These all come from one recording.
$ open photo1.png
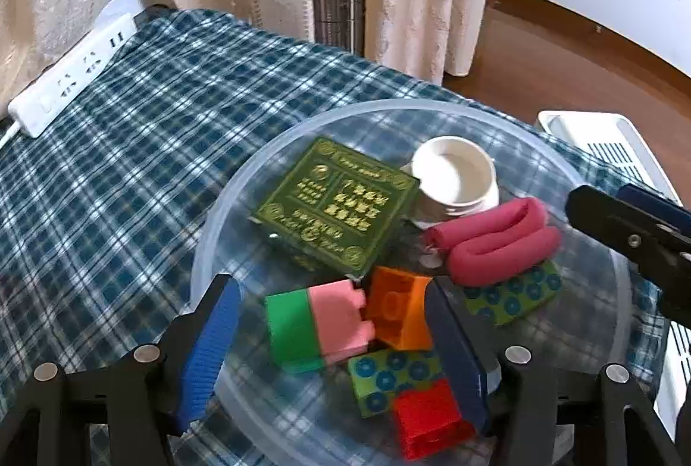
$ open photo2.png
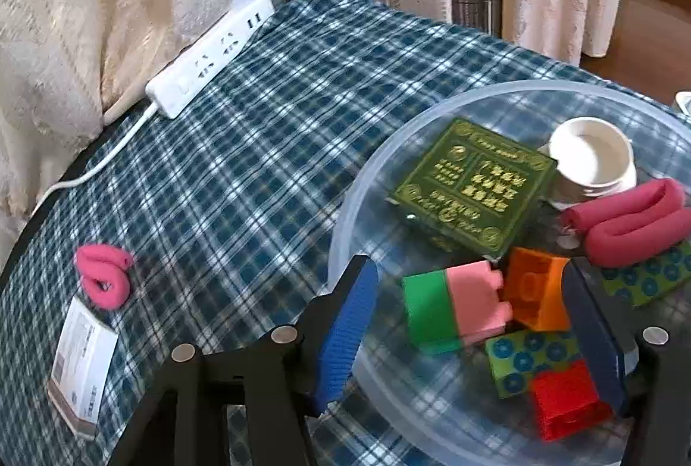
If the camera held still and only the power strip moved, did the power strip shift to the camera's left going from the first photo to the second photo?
no

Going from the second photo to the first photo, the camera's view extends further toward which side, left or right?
right

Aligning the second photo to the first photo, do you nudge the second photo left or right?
left

